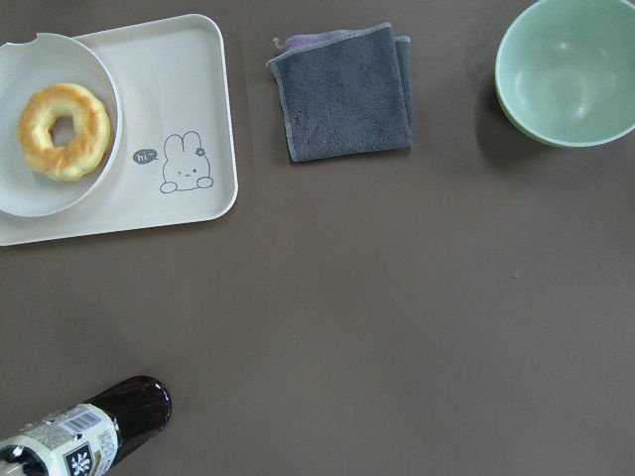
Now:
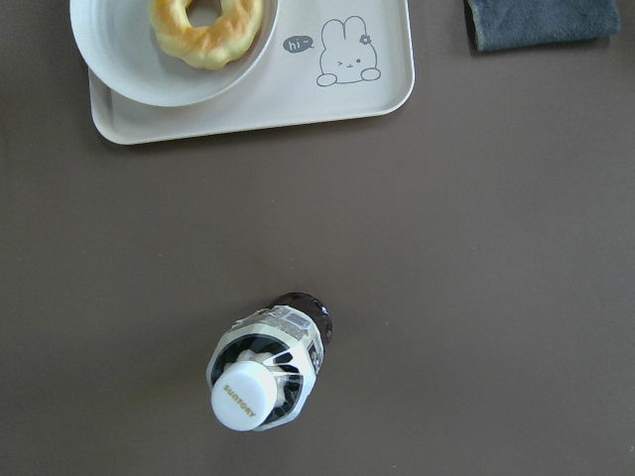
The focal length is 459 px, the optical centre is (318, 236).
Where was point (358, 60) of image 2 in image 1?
[194, 170]
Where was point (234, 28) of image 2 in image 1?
[82, 149]
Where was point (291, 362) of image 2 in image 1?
[39, 470]
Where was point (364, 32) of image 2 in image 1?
[199, 145]
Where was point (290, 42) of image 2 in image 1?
[138, 154]
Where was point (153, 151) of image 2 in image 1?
[29, 249]
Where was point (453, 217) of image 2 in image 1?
[275, 309]
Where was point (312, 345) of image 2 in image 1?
[81, 447]
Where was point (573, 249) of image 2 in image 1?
[379, 339]
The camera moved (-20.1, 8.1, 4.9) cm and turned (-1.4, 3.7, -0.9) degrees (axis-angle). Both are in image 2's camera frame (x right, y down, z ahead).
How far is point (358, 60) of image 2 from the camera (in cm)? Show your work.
Same point in image 1: (194, 170)
Lens distortion: small
Corrected for the turn = (194, 170) rotated by (1.4, -3.7, 0.9) degrees = (162, 155)
Parallax in x = 162 - 358 = -196 px
Pixels from centre = 162 - 318 = -156 px
Depth = (focal length × move right - pixels from centre × move ahead) / parallax = (459 × (-20.1) - (-156) × 4.9) / (-196) = (-9225.9 - (-764.4)) / (-196) = -8461.5 / (-196) = 43.2 cm
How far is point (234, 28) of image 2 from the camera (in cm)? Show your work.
Same point in image 1: (82, 149)
Lens distortion: small
Corrected for the turn = (82, 149) rotated by (1.4, -3.7, 0.9) degrees = (43, 130)
Parallax in x = 43 - 234 = -191 px
Pixels from centre = 43 - 318 = -275 px
Depth = (focal length × move right - pixels from centre × move ahead) / parallax = (459 × (-20.1) - (-275) × 4.9) / (-191) = (-9225.9 - (-1347.5)) / (-191) = -7878.4 / (-191) = 41.2 cm
